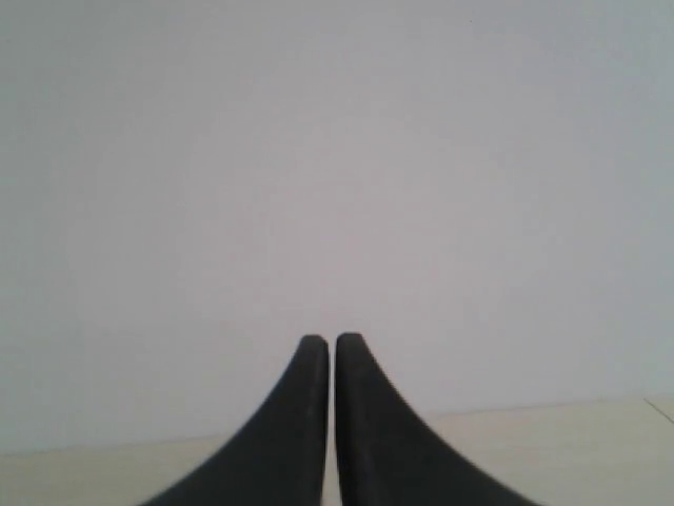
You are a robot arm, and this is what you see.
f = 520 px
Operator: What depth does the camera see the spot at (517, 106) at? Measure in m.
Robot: 0.623
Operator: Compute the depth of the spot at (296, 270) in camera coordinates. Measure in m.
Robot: 0.661
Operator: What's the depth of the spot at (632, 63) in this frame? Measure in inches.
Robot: 24.2
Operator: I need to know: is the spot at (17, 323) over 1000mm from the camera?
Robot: no
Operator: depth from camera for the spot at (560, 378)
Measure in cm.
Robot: 69.9
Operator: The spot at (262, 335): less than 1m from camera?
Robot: yes
